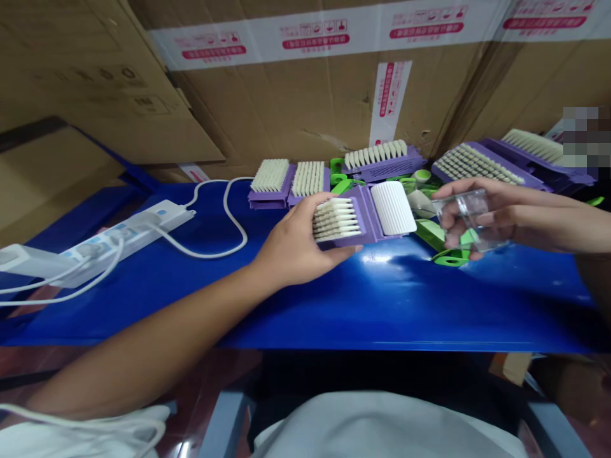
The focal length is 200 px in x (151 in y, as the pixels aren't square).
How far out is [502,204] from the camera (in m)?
0.163

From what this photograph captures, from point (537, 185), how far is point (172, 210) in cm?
55.3

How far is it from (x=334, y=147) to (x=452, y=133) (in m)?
0.211

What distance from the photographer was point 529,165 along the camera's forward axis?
250 mm

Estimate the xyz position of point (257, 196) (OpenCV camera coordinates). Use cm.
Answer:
(-8.1, -7.5, 36.4)

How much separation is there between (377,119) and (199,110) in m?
0.293

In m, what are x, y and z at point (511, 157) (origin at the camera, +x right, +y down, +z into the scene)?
(0.306, -0.142, 0.268)

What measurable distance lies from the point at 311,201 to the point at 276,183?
0.169 meters

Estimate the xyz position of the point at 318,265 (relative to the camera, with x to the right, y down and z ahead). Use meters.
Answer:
(0.014, 0.049, 0.203)

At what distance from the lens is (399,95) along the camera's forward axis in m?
0.292

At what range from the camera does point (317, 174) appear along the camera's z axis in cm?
35.8

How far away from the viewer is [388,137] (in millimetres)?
357

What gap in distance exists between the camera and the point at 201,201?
0.449 m

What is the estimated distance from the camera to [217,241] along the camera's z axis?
1.277ft

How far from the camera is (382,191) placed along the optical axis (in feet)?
0.565

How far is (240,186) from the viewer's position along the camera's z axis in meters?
0.462

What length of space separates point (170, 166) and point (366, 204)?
475 millimetres

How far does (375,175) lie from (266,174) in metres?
0.200
